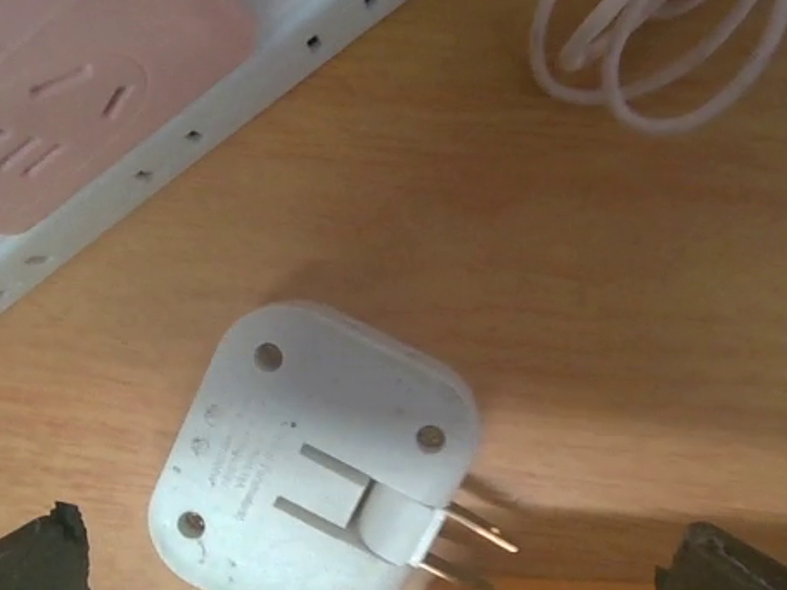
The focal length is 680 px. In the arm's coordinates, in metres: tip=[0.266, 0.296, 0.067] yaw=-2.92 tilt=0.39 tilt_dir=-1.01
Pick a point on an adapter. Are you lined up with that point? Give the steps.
Adapter: pixel (326, 448)
Where the gripper would land: (404, 471)
Offset right in the image ~ -0.016 m
Offset up in the image ~ 0.004 m
Image right, in the arm's axes = (cos(yaw), sin(yaw)) = (cos(-2.92), sin(-2.92)) = (-0.976, -0.220)
Image up, in the arm's axes = (-sin(yaw), cos(yaw)) = (0.220, -0.976)
Move = offset right * image right + offset up * image up = -0.016 * (-0.976, -0.220) + 0.004 * (0.220, -0.976) = (0.016, 0.000) m
Target = tip + move = (0.266, 0.296) + (0.016, 0.000) = (0.282, 0.296) m
Distance to move = sqrt(0.016**2 + 0.000**2) = 0.016 m
Lined up (within 0.02 m)? 0.016 < 0.02, so yes
